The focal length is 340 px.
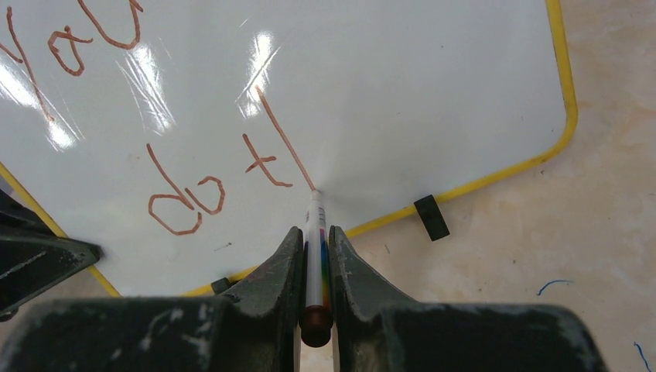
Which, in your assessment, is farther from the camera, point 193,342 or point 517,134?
point 517,134

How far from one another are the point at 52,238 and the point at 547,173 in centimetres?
35.1

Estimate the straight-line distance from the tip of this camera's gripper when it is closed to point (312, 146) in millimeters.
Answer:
76

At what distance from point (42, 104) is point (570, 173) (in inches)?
13.36

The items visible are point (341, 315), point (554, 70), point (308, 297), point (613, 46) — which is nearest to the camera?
point (341, 315)

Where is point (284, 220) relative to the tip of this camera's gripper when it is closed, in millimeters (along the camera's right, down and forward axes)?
(-26, 2, 81)

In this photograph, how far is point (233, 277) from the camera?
0.25 m

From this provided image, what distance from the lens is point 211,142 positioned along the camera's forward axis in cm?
21.0

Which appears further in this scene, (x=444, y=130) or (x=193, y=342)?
(x=444, y=130)

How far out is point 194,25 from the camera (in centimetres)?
18.4

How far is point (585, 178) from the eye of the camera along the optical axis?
21.6cm

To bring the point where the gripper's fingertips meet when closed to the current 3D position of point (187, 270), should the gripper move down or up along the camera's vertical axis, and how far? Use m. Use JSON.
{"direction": "down", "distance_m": 0.040}

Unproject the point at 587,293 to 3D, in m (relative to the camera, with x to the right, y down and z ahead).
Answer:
(0.150, 0.061, 0.191)

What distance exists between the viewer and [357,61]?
7.40 inches

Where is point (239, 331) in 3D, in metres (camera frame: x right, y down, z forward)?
(-0.011, 0.018, 0.043)

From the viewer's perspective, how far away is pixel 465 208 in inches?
9.31

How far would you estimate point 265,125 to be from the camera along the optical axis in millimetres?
204

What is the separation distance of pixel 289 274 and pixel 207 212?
157 millimetres

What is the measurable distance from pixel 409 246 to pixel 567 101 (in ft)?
0.43

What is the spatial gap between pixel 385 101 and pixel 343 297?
14.4 centimetres

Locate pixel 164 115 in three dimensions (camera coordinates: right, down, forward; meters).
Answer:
(-0.101, -0.044, 0.204)

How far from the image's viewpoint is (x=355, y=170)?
8.42 inches

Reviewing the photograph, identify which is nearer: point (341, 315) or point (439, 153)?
point (341, 315)

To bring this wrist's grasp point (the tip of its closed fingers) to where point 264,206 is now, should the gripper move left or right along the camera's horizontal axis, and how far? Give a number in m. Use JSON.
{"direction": "left", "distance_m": 0.039}

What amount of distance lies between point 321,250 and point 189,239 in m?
0.15

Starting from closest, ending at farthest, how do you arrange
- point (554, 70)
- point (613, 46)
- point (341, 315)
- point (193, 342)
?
point (193, 342) → point (341, 315) → point (554, 70) → point (613, 46)

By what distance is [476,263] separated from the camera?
0.719 feet
